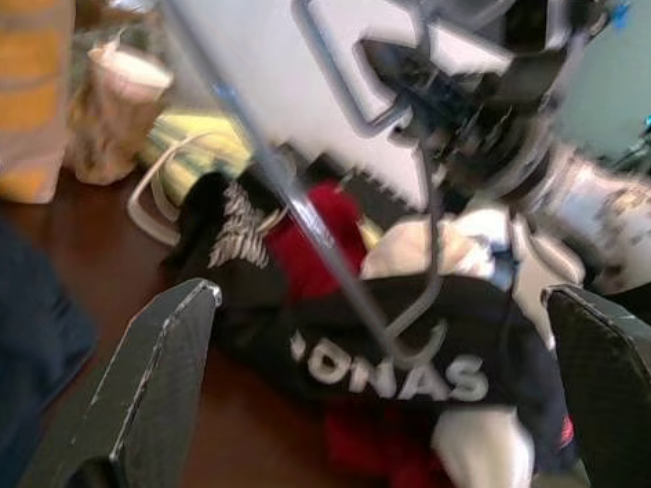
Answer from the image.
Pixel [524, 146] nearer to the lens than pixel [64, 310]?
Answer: yep
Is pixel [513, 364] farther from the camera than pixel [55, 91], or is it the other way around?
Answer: pixel [55, 91]
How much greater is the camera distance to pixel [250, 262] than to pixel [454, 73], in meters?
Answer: 0.164
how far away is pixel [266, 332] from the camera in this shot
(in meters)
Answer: 0.471
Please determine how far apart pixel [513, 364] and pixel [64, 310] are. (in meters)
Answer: 0.323
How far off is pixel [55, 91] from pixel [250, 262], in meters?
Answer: 0.219
